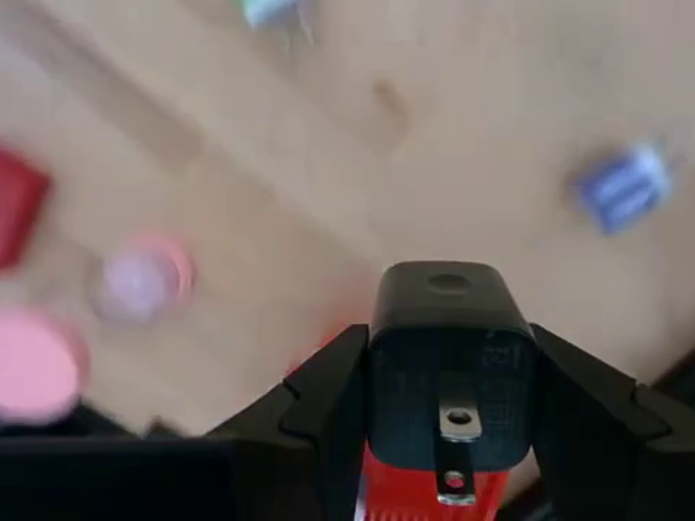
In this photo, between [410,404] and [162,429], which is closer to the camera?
[410,404]

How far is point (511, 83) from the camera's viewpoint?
22.0 centimetres

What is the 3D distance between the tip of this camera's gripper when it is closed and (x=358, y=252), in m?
0.154

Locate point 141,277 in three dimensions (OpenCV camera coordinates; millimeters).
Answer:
(-106, 9, 255)

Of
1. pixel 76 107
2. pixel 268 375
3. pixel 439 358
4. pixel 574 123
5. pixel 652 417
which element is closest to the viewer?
pixel 652 417

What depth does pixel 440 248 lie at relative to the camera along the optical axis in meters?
0.253

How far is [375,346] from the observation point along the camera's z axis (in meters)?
0.085

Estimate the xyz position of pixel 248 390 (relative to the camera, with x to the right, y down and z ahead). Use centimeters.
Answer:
(-6.1, 8.1, 29.9)

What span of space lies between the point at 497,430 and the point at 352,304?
187 millimetres

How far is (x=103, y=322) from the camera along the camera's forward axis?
0.292 m

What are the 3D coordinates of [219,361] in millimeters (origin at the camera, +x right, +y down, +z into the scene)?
(-77, 61, 294)

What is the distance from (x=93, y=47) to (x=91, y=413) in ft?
0.723

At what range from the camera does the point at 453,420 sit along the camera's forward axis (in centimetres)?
8.1

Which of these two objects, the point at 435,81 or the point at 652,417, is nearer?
the point at 652,417

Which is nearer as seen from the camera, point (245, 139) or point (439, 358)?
point (439, 358)

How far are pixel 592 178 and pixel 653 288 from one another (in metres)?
0.086

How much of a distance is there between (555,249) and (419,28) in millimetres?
133

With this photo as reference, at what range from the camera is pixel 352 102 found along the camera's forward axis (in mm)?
232

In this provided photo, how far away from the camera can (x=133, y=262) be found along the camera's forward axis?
256 millimetres

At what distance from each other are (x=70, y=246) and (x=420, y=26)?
22.1 cm

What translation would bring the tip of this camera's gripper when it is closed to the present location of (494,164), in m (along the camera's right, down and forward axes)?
(0.054, -0.069, 0.127)

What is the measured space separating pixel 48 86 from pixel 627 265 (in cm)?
31.4

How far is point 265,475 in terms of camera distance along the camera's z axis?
4.3 centimetres

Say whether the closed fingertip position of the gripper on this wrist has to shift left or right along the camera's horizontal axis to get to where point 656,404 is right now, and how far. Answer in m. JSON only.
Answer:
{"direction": "right", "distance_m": 0.023}

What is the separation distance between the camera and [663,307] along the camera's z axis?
0.823 feet

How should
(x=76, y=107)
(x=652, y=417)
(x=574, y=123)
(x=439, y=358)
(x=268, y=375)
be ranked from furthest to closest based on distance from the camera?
(x=268, y=375), (x=76, y=107), (x=574, y=123), (x=439, y=358), (x=652, y=417)

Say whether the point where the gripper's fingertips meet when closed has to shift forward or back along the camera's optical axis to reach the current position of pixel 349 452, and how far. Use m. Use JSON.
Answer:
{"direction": "back", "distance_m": 0.031}
